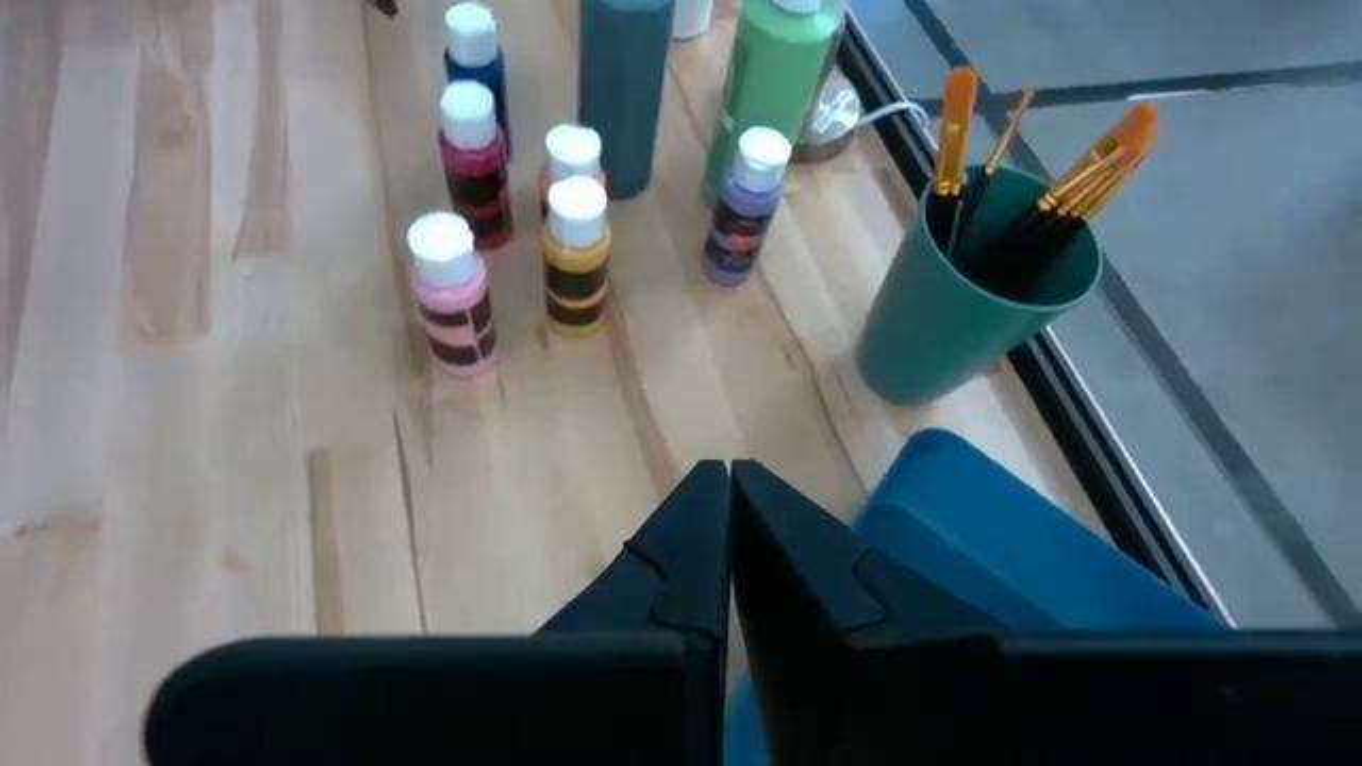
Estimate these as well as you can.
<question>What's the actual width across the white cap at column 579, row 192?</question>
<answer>0.024 meters, roughly.</answer>
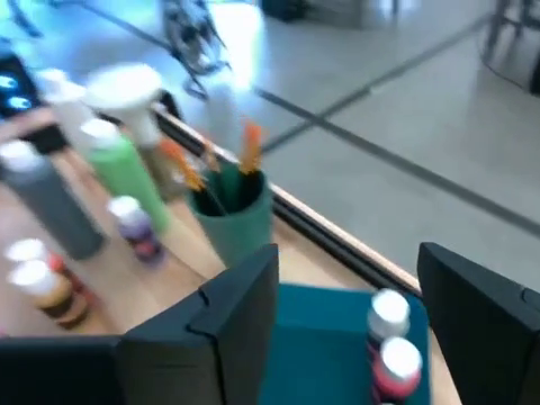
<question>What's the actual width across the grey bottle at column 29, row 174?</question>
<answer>0.045 meters, roughly.</answer>
